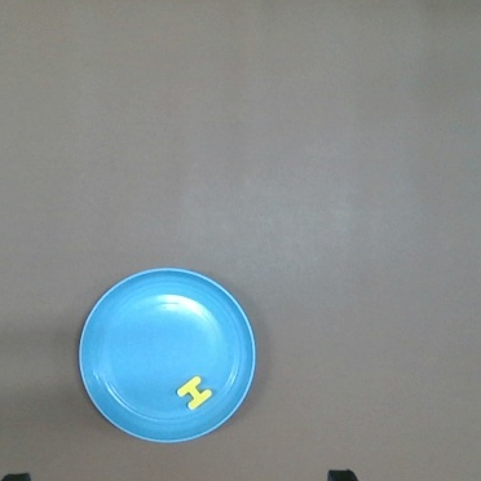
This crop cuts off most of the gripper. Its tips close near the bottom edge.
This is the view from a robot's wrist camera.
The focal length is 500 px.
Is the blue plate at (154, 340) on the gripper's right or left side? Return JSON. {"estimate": "left"}
